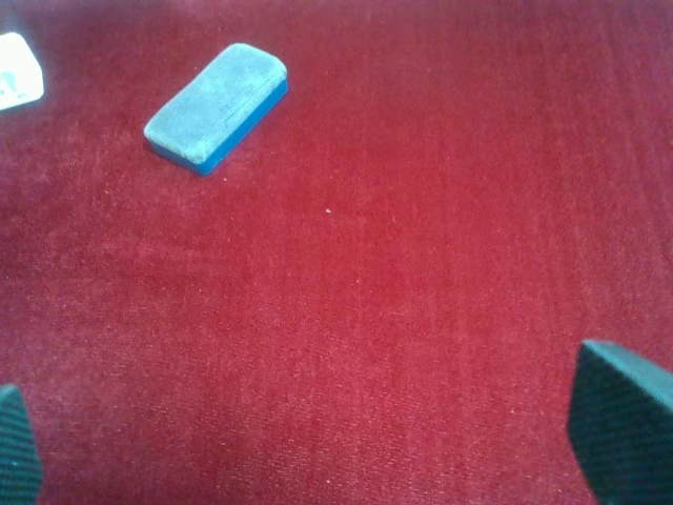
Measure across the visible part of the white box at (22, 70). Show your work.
True size ≈ 5.3 cm
Endpoints: (22, 36), (22, 104)
Size in pixels = 104 − 36 = 68 px
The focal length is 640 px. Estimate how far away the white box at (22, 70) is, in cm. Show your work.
Depth = focal length × true size ÷ size in pixels = 640 × 5.3 ÷ 68 = 49.9 cm
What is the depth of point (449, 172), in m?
0.465
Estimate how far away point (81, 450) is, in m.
0.368
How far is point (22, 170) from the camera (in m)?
0.490
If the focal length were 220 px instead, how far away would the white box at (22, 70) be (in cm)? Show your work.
Depth = focal length × true size ÷ size in pixels = 220 × 5.3 ÷ 68 = 17.1 cm
